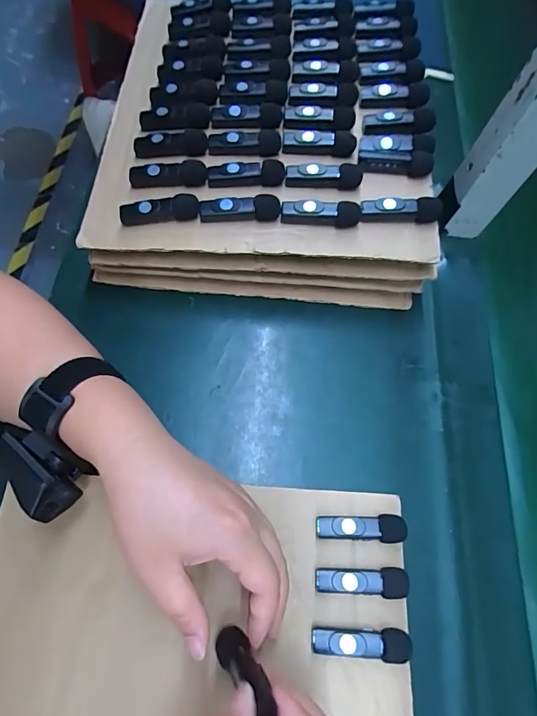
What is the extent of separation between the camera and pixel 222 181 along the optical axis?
345 mm

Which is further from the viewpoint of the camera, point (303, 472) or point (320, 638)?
point (303, 472)

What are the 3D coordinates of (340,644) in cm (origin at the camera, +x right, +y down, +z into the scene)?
(4.7, 18.7, 26.5)

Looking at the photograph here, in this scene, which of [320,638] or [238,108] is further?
[238,108]

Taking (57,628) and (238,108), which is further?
(238,108)

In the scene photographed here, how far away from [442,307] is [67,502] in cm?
35.1

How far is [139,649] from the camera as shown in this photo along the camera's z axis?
0.273m

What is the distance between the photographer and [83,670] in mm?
270

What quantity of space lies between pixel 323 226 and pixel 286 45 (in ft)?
0.718

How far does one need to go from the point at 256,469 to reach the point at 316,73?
0.372 meters

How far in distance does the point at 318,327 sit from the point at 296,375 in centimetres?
5.4

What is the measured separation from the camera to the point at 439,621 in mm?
286

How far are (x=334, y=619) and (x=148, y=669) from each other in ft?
0.420

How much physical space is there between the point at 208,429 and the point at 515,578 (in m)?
0.260

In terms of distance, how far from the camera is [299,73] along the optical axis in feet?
1.293

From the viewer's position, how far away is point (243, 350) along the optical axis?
36.5 cm

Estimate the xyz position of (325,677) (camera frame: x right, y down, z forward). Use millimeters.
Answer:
(38, 213, 270)

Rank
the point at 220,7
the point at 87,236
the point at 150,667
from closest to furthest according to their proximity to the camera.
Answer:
the point at 150,667 < the point at 87,236 < the point at 220,7

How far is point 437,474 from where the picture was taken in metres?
0.324

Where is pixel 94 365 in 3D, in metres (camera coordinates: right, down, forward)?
(-0.122, 0.005, 0.284)

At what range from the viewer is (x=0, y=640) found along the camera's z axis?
0.880 feet

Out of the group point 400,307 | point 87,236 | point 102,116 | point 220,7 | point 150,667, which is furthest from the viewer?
point 102,116

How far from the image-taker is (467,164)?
1.175 feet
